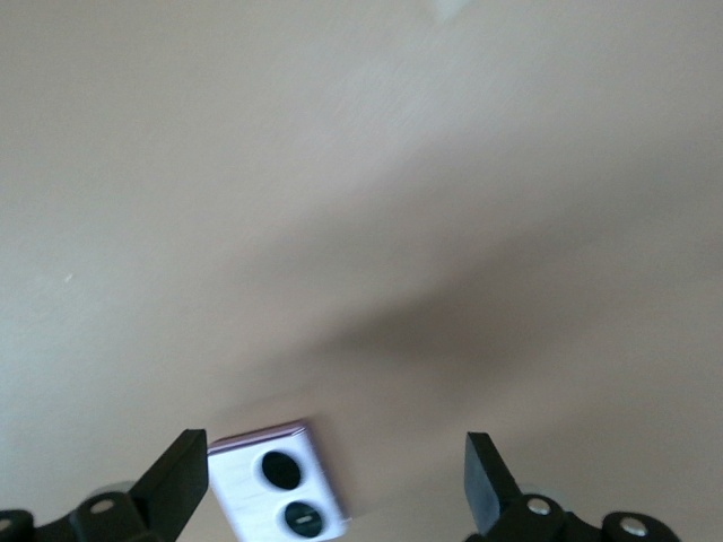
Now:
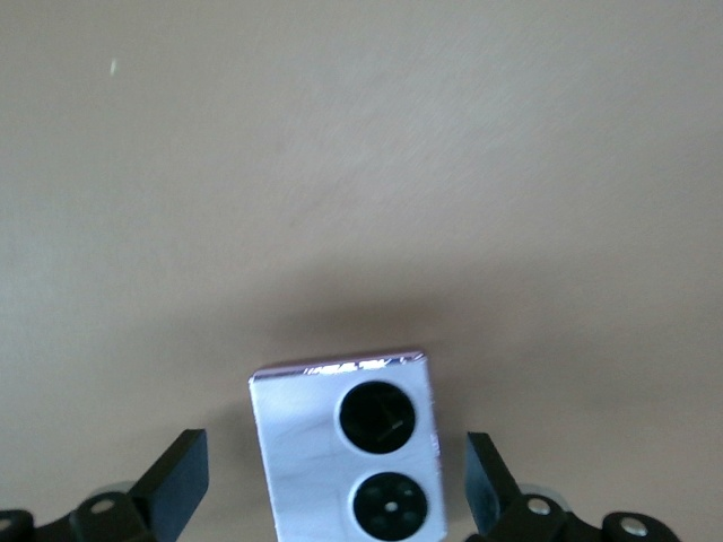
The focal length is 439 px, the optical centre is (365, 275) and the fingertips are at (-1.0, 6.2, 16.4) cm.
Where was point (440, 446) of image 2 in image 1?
[325, 481]
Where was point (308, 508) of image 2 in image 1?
[256, 525]
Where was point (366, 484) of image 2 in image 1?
[285, 508]
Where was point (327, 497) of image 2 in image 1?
[264, 518]
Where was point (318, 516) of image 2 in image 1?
[262, 528]
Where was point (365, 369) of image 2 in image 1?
[265, 444]
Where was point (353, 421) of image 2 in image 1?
[272, 470]
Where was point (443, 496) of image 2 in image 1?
[333, 510]
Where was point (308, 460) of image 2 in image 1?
[248, 498]
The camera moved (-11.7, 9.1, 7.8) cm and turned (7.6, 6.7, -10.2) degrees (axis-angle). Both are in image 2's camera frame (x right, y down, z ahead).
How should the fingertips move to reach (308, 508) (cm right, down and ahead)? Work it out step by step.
Match in image 1: (256, 525)
Lens distortion: small
Without the rotation = (256, 525) rotated by (-7.6, -6.7, 10.2) degrees = (132, 590)
Shift in x = 132 - 308 = -176 px
Pixels from centre = 132 - 365 = -233 px
Depth = (focal length * move right - pixels from centre * move ahead) / shift = (439 * (-11.7) - (-233) * 7.8) / (-176) = (-5136.3 - (-1817.4)) / (-176) = -3318.9 / (-176) = 18.9 cm
Right of the camera = (x - centre x) * depth / focal length = (308 - 365) * 18.9 / 439 = -2.5 cm
Down from the camera = (y - centre y) * depth / focal length = (508 - 275) * 18.9 / 439 = 10.0 cm
From the fingertips = (right, down, depth) - fingertips = (-2.5, 10.0, 18.9) - (-1.0, 6.2, 16.4) = (-1.5, 3.8, 2.5) cm
Between the fingers? no
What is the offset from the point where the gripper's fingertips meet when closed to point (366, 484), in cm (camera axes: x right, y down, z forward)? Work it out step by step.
Match in image 1: (285, 508)
Lens distortion: small
Without the rotation = (285, 508) rotated by (-7.6, -6.7, 10.2) degrees = (170, 573)
Shift in x = 170 - 366 = -196 px
Pixels from centre = 170 - 365 = -195 px
Depth = (focal length * move right - pixels from centre * move ahead) / shift = (439 * (-11.7) - (-195) * 7.8) / (-196) = (-5136.3 - (-1521)) / (-196) = -3615.3 / (-196) = 18.4 cm
Right of the camera = (x - centre x) * depth / focal length = (366 - 365) * 18.4 / 439 = 0.0 cm
Down from the camera = (y - centre y) * depth / focal length = (484 - 275) * 18.4 / 439 = 8.8 cm
From the fingertips = (right, down, depth) - fingertips = (0.0, 8.8, 18.4) - (-1.0, 6.2, 16.4) = (1.0, 2.6, 2.0) cm
Between the fingers? no
